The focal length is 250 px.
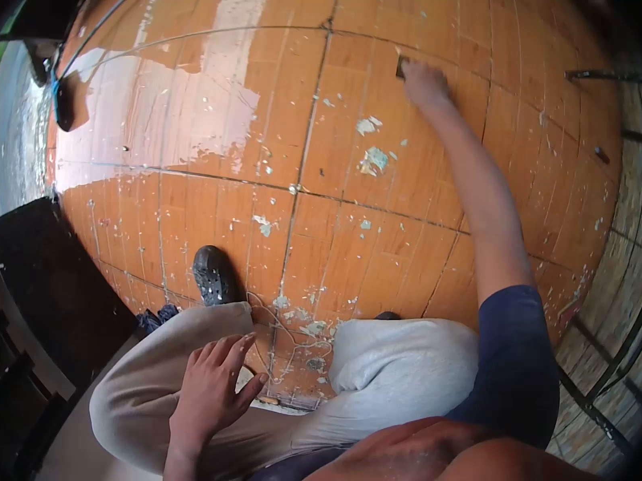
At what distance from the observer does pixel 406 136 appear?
0.487m

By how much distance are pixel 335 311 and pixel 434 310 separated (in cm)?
28.6

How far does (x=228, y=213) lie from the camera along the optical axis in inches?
22.97

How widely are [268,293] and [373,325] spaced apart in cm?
30.5

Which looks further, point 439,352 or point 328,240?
point 328,240

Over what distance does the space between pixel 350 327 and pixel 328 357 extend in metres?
0.191

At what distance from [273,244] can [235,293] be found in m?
0.169

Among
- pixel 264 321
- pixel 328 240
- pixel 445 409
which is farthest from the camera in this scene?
pixel 264 321

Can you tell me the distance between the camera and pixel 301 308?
658mm

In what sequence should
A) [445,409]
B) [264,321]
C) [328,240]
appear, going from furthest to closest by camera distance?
[264,321] > [328,240] > [445,409]

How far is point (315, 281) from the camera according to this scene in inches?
24.64

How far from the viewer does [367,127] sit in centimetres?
48.8

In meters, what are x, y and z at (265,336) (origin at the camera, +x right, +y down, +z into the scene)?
(-0.169, 0.294, 0.706)

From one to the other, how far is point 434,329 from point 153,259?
0.786 m

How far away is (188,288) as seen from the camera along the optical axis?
2.237ft

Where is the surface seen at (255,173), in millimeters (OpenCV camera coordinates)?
(-150, -156, 546)

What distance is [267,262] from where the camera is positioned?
0.618 metres

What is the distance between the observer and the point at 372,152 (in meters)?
0.506

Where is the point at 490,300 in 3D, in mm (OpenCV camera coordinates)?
(196, 68, 229)

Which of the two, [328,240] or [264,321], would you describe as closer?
[328,240]

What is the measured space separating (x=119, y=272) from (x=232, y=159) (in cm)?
65.7

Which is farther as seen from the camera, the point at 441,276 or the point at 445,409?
the point at 441,276

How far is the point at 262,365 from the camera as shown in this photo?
0.753 m
